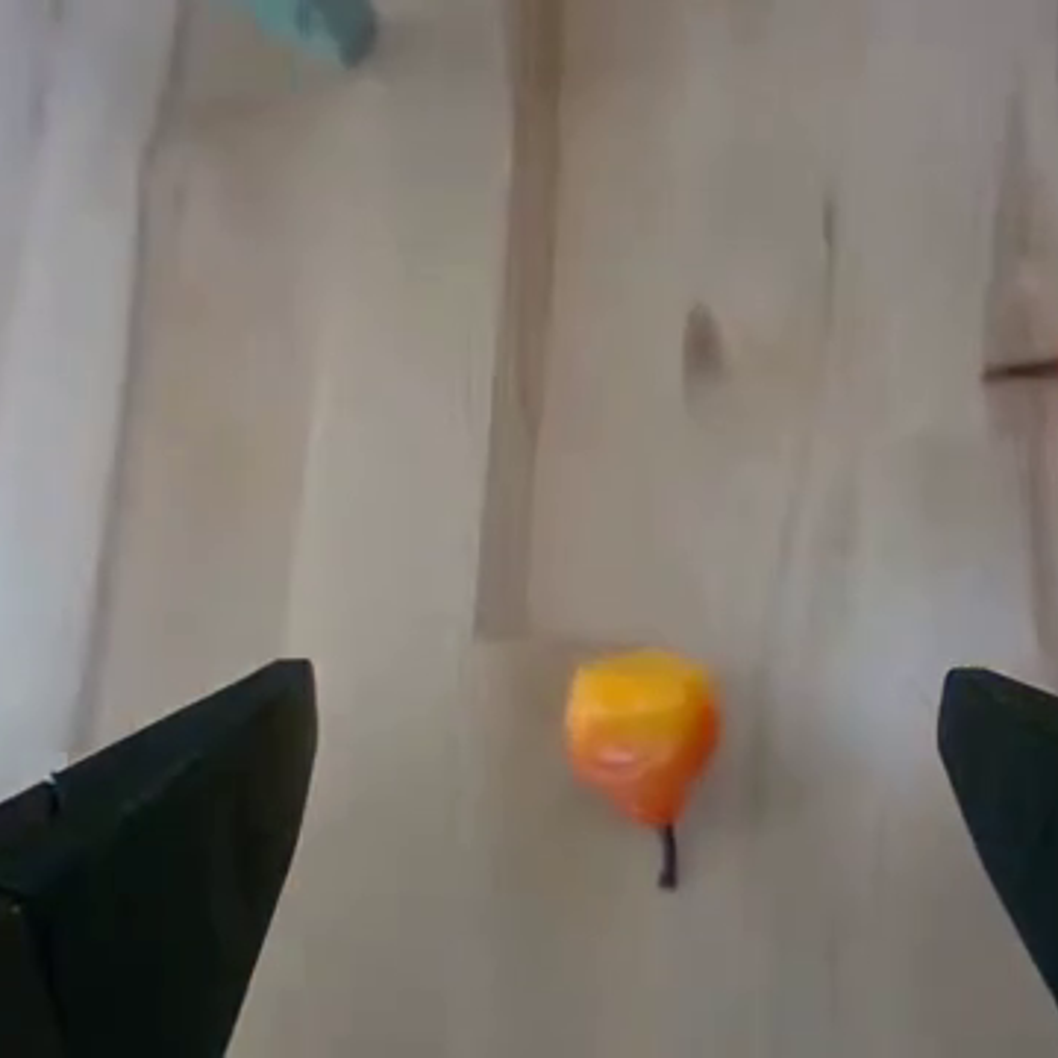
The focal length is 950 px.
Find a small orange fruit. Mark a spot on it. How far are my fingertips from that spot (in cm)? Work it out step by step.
Where the fingertips would meet: pixel (634, 704), depth ≈ 11.0 cm
Small orange fruit: pixel (639, 730), depth ≈ 17.1 cm
Forward = object depth - fingertip depth = 17.1 - 11.0 = 6.1 cm
Right of the fingertips ≈ 0.7 cm
Down from the fingertips ≈ 1.5 cm
Total distance = √(forward² + right² + down²) = √(6.1² + 0.7² + 1.5²) = 6.3 cm
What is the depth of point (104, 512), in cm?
22.9
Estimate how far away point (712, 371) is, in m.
0.211
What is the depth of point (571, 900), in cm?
19.1
